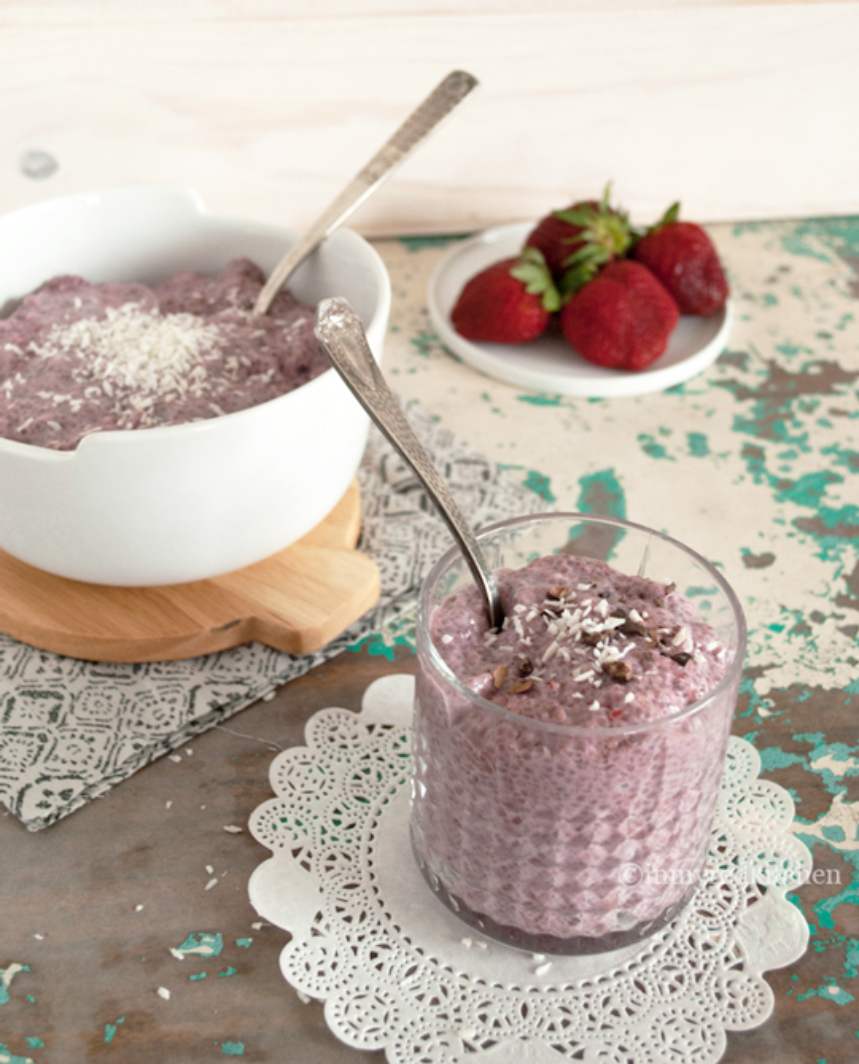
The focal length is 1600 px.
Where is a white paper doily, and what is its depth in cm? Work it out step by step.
Location: (479, 977)
Endpoints: (255, 872), (789, 963)
Span in pixels = sqrt((789 - 255)**2 + (963 - 872)**2) = 542 px
Actual span ~ 13.6 cm
Depth = focal length * actual span / span in pixels = 1600 * 13.6 / 542 = 40.1 cm
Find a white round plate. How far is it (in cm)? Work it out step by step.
Location: (551, 347)
Endpoints: (427, 296), (697, 372)
Span in pixels = sqrt((697 - 427)**2 + (372 - 296)**2) = 280 px
Actual span ~ 11.3 cm
Depth = focal length * actual span / span in pixels = 1600 * 11.3 / 280 = 64.6 cm
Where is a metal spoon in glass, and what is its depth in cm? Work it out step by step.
Location: (401, 433)
Endpoints: (322, 302), (503, 621)
Span in pixels = sqrt((503 - 322)**2 + (621 - 302)**2) = 367 px
Actual span ~ 9.6 cm
Depth = focal length * actual span / span in pixels = 1600 * 9.6 / 367 = 41.9 cm
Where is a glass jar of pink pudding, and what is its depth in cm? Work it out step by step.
Location: (573, 730)
Endpoints: (541, 950), (602, 517)
Span in pixels = sqrt((602 - 541)**2 + (950 - 517)**2) = 437 px
Actual span ~ 10.5 cm
Depth = focal length * actual span / span in pixels = 1600 * 10.5 / 437 = 38.4 cm
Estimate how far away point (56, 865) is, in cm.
42.1
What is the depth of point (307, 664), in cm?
48.0
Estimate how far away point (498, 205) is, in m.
0.749
